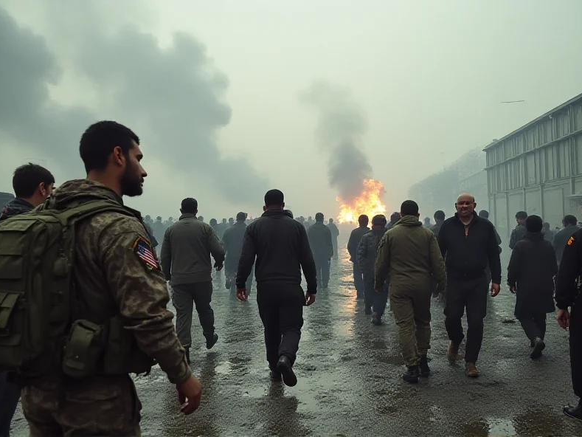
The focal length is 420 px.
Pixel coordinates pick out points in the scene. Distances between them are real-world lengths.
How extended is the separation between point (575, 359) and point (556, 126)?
25.0 meters

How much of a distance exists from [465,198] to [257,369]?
11.0ft

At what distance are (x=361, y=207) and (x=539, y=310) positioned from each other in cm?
3101

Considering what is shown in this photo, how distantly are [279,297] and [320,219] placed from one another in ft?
27.1

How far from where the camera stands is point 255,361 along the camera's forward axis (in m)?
5.65

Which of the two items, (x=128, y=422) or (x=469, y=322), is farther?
(x=469, y=322)

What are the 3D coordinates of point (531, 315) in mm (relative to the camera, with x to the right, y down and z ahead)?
(3356, 1355, 5882)

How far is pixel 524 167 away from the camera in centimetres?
2846

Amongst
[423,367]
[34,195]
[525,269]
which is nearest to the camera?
[34,195]

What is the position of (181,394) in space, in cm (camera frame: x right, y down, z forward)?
(-52, 84, 201)

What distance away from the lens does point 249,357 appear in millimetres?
5825

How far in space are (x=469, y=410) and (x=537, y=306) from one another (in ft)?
8.67

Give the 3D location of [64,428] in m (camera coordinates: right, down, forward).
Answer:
(-0.96, 0.89, 1.79)

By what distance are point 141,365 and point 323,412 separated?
2580 mm

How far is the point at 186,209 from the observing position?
636 centimetres

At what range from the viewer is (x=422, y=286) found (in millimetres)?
5062

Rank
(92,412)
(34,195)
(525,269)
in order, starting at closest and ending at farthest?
(92,412), (34,195), (525,269)

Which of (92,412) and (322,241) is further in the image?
(322,241)

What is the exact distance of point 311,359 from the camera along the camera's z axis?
5.73 metres

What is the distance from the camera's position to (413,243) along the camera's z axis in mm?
5168

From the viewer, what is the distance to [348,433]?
11.6 feet

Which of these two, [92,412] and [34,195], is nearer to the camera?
[92,412]

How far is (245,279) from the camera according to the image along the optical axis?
498cm
